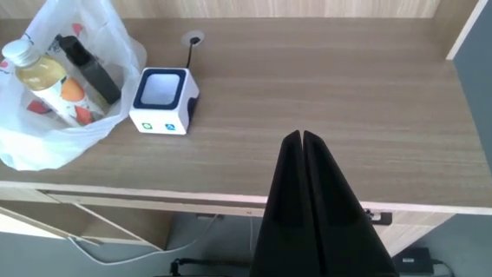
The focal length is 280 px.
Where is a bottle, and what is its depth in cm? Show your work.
Position in the image: (41, 74)
Endpoints: (39, 97), (65, 68)
Apparent span = √((65 - 39)² + (97 - 68)²) = 39 px
True span ≈ 6.0 cm
Depth = focal length × true span / apparent span = 280 × 6.0 / 39 = 43.1 cm
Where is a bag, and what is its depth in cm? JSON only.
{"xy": [41, 144], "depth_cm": 43.4}
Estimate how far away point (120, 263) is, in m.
1.113
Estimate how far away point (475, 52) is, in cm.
159.1
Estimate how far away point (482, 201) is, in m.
0.436
